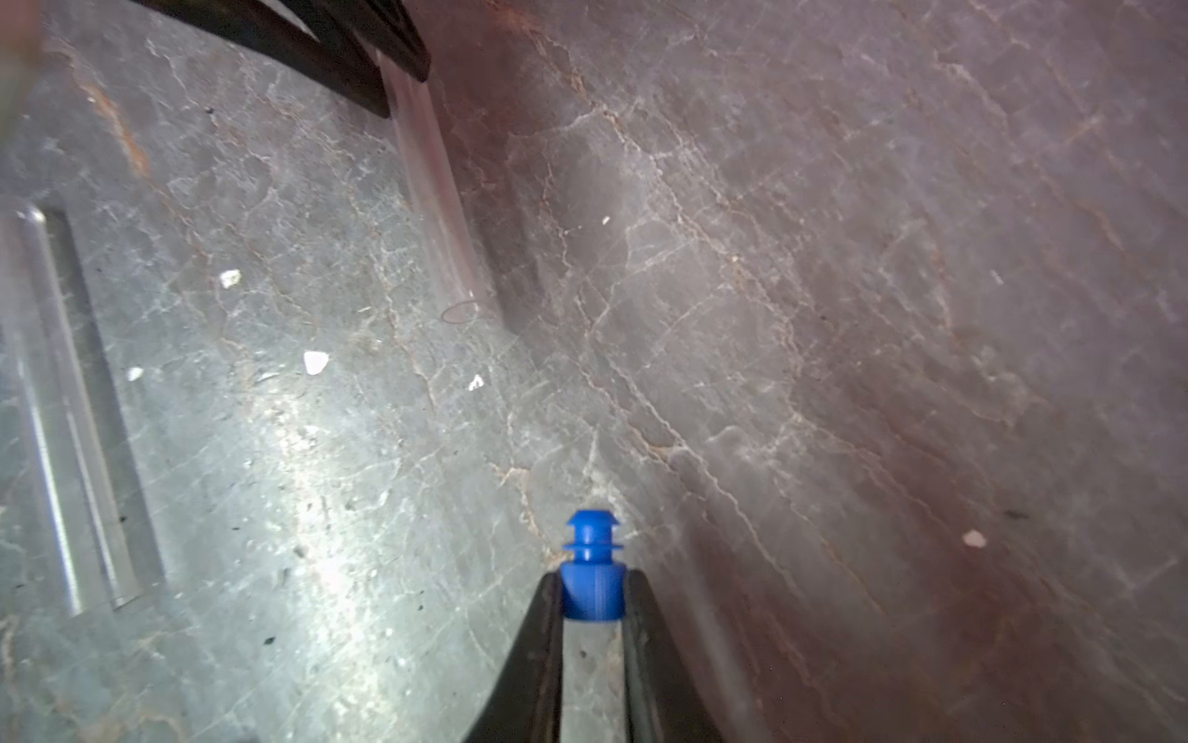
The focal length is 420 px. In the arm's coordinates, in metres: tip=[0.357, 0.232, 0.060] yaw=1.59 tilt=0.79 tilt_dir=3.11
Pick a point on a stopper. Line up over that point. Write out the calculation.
Stopper: at (591, 558)
Spot straight below the gripper: (590, 603)
Gap right in the image ≈ 0.000 m
Gap up in the image ≈ 0.010 m
Image right, in the arm's axes = (cos(yaw), sin(yaw)) = (cos(1.59), sin(1.59)) = (-0.019, 1.000)
Image up, in the arm's axes = (-sin(yaw), cos(yaw)) = (-1.000, -0.019)
Move = gap right * image right + gap up * image up = 0.000 * (-0.019, 1.000) + 0.010 * (-1.000, -0.019) = (-0.010, 0.000) m
Target = tip + move = (0.357, 0.232) + (-0.010, 0.000) = (0.347, 0.232) m
Length of the move = sqrt((-0.010)^2 + 0.000^2) = 0.010 m
Lined up to begin with (within 0.02 m)? 0.010 < 0.02, so yes
